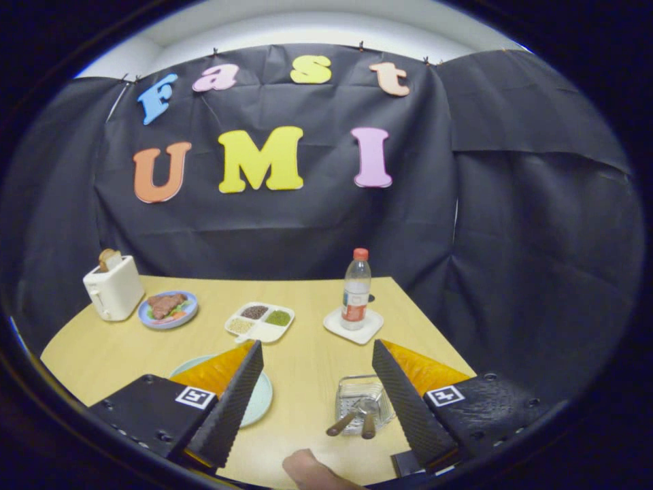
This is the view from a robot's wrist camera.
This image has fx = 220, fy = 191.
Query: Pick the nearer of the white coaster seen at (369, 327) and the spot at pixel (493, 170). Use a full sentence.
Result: Looking at the white coaster seen at (369, 327) and the spot at pixel (493, 170), the camera sits closer to the white coaster seen at (369, 327).
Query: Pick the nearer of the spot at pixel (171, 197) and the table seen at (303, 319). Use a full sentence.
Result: Looking at the spot at pixel (171, 197) and the table seen at (303, 319), the camera sits closer to the table seen at (303, 319).
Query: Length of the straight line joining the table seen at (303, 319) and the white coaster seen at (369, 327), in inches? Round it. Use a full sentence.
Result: The table seen at (303, 319) and the white coaster seen at (369, 327) sit about 7 inches from each other.
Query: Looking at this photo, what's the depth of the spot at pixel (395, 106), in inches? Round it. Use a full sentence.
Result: From where the picture was taken, the spot at pixel (395, 106) is about 31 inches away.
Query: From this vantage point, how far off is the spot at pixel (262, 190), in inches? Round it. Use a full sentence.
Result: The camera is separated from the spot at pixel (262, 190) by 33 inches.
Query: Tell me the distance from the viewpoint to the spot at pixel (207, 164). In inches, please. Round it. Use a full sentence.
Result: From the lens, the spot at pixel (207, 164) is about 30 inches away.
